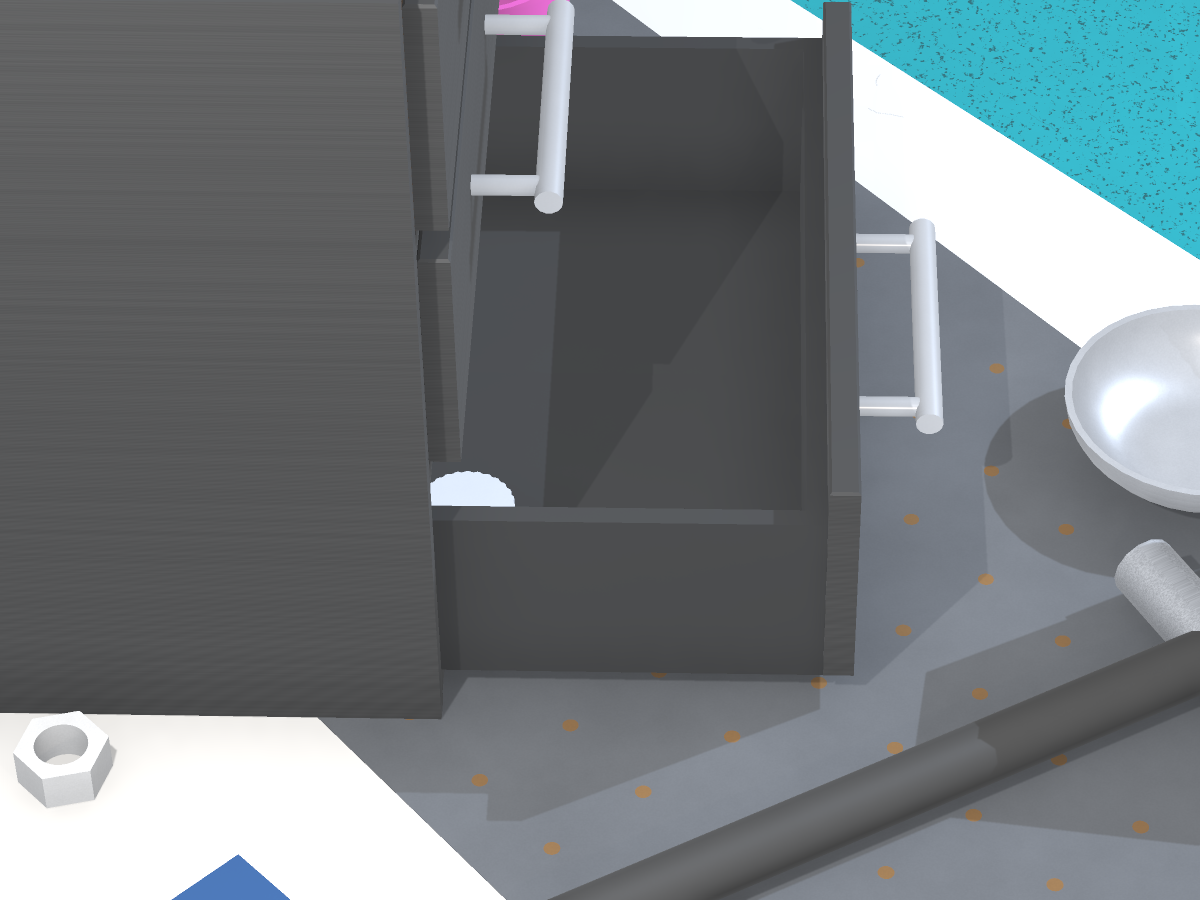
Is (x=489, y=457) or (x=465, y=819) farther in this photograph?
(x=489, y=457)

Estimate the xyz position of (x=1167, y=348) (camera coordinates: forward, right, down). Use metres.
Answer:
(1.700, 0.240, -0.043)

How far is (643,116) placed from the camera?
1.76m

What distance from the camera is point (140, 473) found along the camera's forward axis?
58.51 inches

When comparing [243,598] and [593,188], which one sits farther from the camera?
[593,188]

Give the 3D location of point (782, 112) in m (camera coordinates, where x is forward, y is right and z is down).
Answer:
(1.752, 0.080, -0.147)

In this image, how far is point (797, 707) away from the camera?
157.6 cm

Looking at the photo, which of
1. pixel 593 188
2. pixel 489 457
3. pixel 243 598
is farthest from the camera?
pixel 593 188

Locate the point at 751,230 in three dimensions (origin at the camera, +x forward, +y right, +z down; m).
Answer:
(1.764, 0.067, -0.097)

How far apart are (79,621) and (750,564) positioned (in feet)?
0.85

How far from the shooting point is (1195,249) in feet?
9.27

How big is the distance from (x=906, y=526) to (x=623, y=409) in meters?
0.13

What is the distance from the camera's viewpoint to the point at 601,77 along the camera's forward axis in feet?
5.72

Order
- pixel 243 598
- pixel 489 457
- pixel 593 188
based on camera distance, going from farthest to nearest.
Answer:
1. pixel 593 188
2. pixel 489 457
3. pixel 243 598

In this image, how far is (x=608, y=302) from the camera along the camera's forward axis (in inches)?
68.14

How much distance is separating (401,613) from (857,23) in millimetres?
1556

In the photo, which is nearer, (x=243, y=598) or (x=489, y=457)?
(x=243, y=598)

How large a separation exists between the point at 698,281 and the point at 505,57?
12.8 cm

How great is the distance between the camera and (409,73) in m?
1.37

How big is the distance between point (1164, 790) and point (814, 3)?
1566mm

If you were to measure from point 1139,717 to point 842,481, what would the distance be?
0.16 metres

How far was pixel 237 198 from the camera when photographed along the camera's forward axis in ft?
4.57

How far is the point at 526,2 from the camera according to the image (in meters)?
1.77
